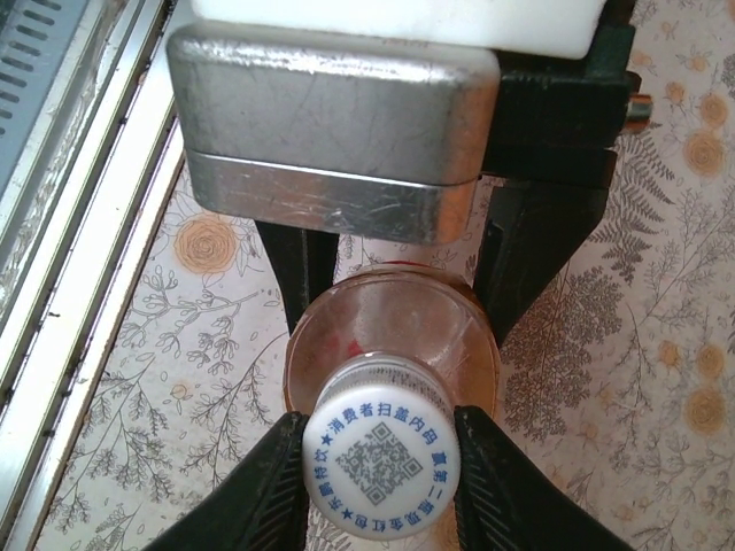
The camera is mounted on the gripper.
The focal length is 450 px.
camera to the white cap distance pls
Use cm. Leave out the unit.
8.2
